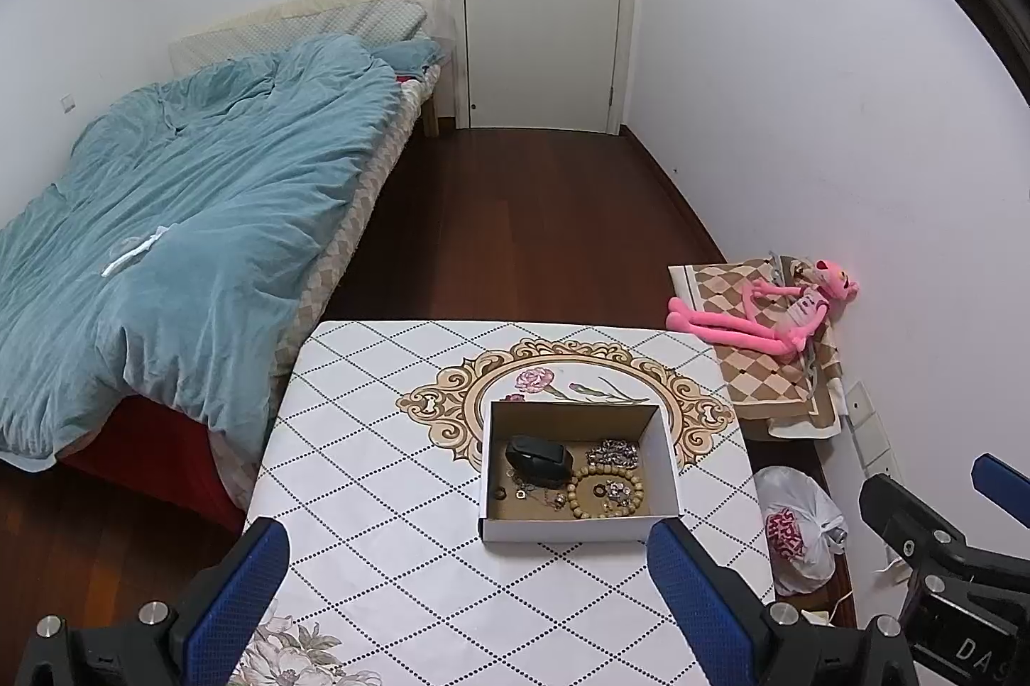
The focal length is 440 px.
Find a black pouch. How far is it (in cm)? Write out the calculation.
Pixel: (537, 460)
Edge pixels: (505, 456), (572, 467)
Span in pixels = sqrt((572 - 505)^2 + (467 - 456)^2) = 68 px
True span: about 6.5 cm
Depth = focal length * true span / span in pixels = 440 * 6.5 / 68 = 42.1 cm
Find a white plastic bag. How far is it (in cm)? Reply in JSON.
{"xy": [800, 529], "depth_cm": 61.5}
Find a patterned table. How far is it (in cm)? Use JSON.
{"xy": [392, 586], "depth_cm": 38.0}
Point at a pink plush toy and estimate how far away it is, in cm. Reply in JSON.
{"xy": [809, 312], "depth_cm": 71.8}
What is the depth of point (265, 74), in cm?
129.3
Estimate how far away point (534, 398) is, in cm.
50.3
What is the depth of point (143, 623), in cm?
6.0
